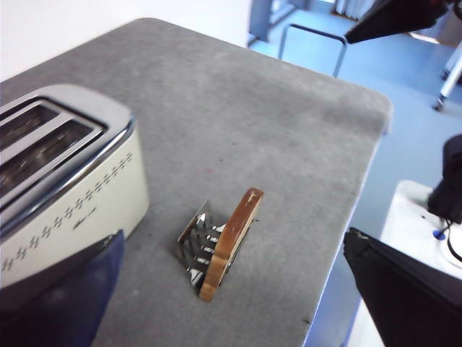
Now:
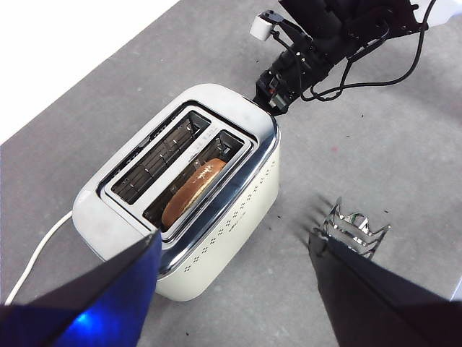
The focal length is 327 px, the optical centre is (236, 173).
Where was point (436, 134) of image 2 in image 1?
[296, 155]
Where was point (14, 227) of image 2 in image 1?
out of view
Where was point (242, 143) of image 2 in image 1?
[90, 131]
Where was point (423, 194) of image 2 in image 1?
[289, 203]
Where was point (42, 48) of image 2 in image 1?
out of view
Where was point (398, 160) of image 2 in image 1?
[266, 177]
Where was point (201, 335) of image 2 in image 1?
out of view
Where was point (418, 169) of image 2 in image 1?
[283, 183]
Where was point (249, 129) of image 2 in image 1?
[100, 119]
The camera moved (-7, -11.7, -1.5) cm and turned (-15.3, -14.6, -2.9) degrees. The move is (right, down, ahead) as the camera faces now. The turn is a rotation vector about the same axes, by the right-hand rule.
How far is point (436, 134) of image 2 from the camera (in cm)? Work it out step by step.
Match in image 1: (296, 155)
Lens distortion: small
Corrected for the turn = (296, 155) rotated by (15.3, 14.6, 2.9) degrees = (398, 64)
Shift in y = 64 - 134 = -70 px
Pixels from centre = 64 - 173 = -109 px
Depth = (focal length · move down - pixels from centre · move ahead) / shift = (327 · (-11.7) - (-109) · (-1.5)) / (-70) = (-3825.9 - 163.5) / (-70) = -3989.4 / (-70) = 57.0 cm
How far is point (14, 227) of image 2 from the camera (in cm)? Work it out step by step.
Match in image 1: out of view, so can't triangulate
Depth ≈ 57.0 cm
